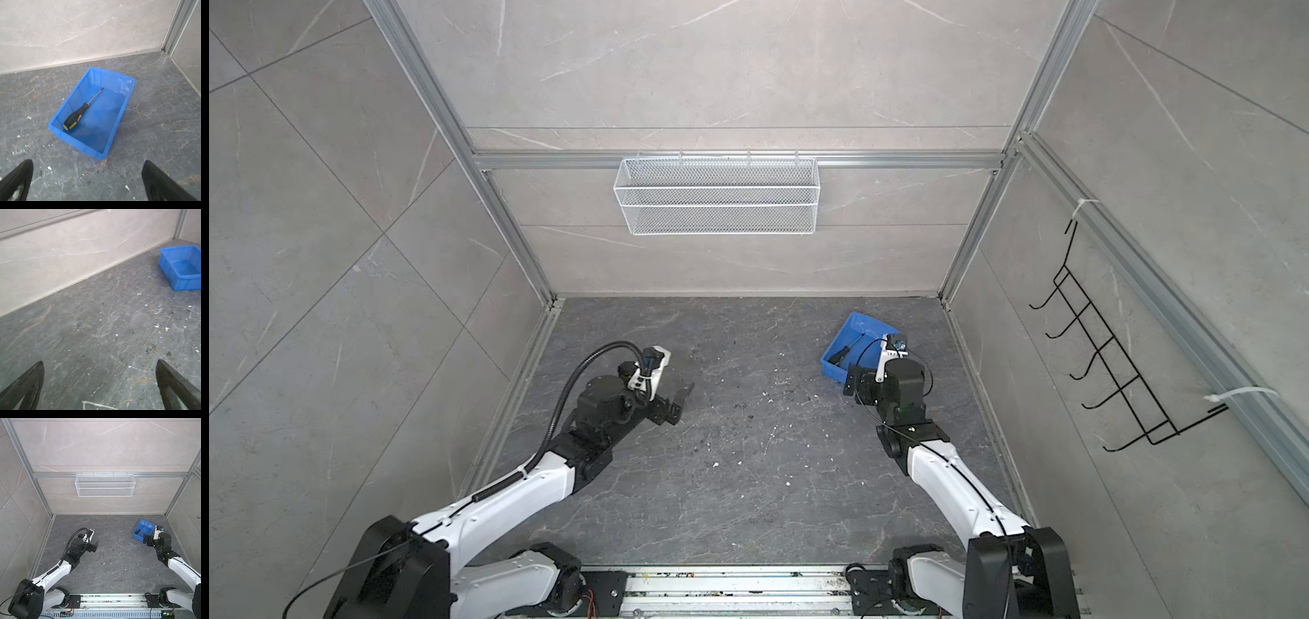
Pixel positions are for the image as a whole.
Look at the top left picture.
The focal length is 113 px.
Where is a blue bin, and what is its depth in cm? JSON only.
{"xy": [97, 132], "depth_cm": 27.3}
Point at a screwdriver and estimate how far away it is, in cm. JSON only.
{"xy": [78, 113], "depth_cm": 28.7}
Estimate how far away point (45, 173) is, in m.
0.241
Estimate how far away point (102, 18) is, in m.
0.368
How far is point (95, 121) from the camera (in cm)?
29.2
